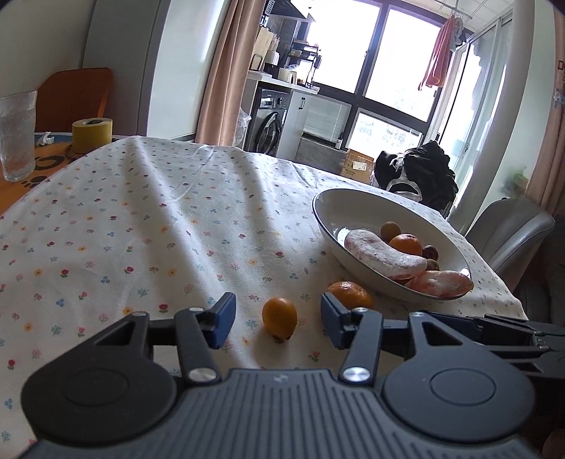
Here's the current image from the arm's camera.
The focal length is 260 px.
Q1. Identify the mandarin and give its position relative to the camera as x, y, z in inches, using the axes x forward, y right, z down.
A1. 7.0, 2.0, 1.6

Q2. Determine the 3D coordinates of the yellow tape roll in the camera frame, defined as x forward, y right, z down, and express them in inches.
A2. 13.3, -12.4, -6.7

